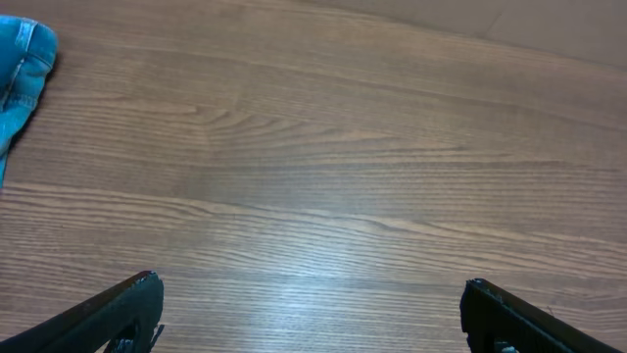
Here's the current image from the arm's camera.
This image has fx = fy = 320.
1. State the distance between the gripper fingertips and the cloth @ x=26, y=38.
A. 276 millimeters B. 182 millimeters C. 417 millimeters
C
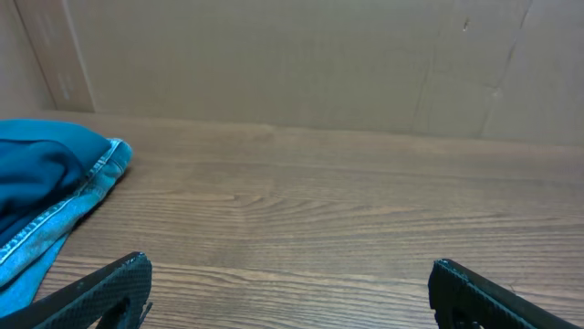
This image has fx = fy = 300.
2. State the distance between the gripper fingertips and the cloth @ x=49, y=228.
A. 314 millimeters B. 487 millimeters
A
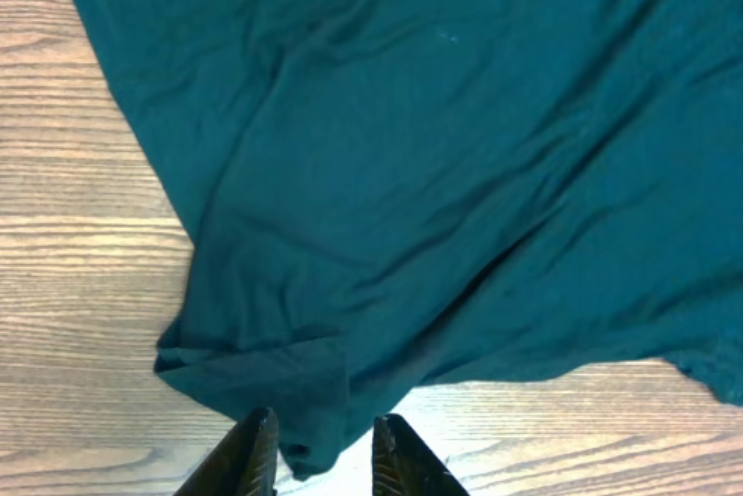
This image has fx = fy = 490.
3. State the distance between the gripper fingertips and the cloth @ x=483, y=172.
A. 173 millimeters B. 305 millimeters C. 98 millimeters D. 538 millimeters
B
